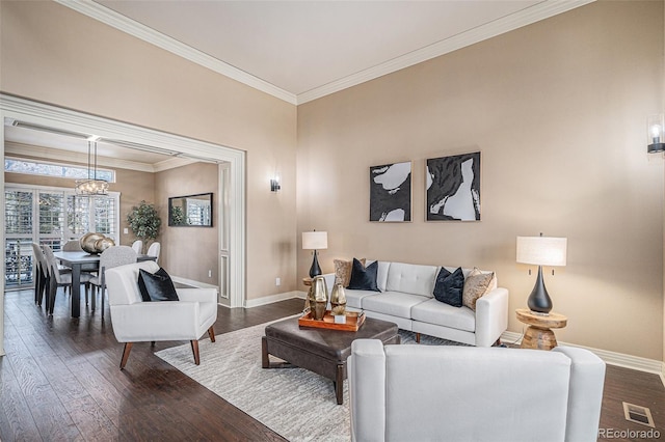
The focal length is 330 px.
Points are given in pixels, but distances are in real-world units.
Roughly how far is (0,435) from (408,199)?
14.4 ft

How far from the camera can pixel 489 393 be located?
1.16 m

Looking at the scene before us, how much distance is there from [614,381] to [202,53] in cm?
604

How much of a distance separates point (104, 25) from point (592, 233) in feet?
19.0

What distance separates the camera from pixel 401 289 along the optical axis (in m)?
4.30

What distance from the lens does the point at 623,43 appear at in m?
3.17

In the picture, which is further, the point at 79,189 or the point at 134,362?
the point at 79,189

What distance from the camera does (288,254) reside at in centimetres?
602

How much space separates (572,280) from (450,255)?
4.23ft

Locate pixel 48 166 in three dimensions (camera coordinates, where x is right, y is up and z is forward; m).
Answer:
(-6.40, 1.23, 7.32)

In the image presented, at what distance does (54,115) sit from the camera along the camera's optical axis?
11.4 ft

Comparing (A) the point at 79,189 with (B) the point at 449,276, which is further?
(A) the point at 79,189

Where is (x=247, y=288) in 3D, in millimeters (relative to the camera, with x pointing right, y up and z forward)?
(-1392, -1118, 5344)

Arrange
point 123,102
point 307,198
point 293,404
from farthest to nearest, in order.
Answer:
point 307,198 > point 123,102 > point 293,404

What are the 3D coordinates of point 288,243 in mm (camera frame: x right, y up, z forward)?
(-819, -414, 6027)

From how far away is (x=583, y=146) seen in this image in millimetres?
3363

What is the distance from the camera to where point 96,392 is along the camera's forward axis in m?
2.59

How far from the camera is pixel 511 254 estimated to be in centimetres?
378

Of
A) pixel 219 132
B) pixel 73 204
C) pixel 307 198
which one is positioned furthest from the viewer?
pixel 73 204

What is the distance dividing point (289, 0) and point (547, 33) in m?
2.84

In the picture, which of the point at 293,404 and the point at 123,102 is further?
the point at 123,102

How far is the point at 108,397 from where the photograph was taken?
2518 millimetres

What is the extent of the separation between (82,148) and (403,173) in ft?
23.7
